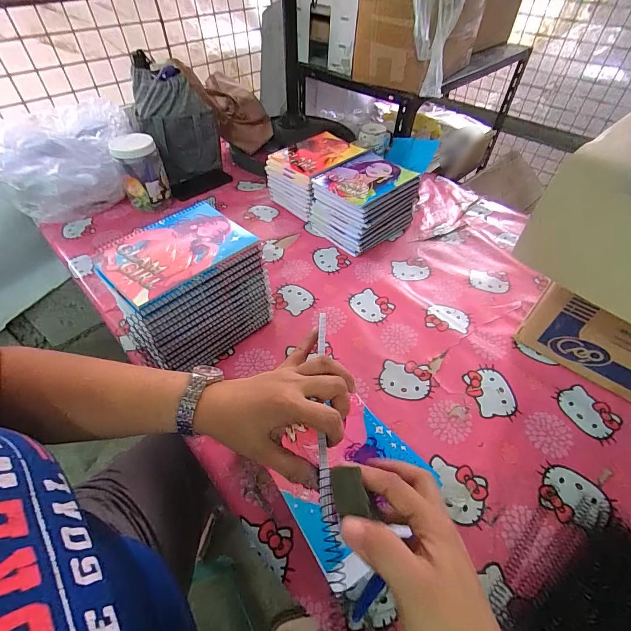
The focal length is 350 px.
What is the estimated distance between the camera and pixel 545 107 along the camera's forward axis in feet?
4.790

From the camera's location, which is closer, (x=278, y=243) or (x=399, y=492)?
(x=399, y=492)

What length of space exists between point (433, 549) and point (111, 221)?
0.937 m

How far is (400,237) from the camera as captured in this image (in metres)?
0.805

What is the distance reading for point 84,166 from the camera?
75.0cm

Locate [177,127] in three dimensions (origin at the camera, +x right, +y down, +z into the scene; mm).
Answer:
(-350, -478, 879)

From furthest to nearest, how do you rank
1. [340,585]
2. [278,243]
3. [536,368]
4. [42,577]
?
[278,243], [536,368], [340,585], [42,577]

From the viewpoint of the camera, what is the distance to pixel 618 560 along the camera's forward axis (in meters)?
0.390

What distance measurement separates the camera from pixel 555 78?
1385 mm

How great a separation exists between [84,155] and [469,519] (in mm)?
961

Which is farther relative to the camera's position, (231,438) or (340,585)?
(340,585)

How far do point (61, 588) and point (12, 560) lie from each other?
0.031m

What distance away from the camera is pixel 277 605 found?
90.7cm

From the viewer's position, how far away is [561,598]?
36.8 cm

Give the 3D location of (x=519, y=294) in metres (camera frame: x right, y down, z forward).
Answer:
(0.404, -0.042, 0.686)

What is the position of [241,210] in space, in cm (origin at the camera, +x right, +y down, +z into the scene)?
(-18.7, -26.3, 87.0)

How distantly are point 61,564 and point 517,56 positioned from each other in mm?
1798

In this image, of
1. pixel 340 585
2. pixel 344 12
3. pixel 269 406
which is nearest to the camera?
pixel 269 406

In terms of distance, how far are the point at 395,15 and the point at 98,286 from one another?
963 millimetres

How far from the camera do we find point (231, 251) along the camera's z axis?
1.642 feet

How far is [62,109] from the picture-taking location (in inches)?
31.76

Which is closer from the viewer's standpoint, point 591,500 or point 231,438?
point 231,438

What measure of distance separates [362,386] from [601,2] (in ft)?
5.378
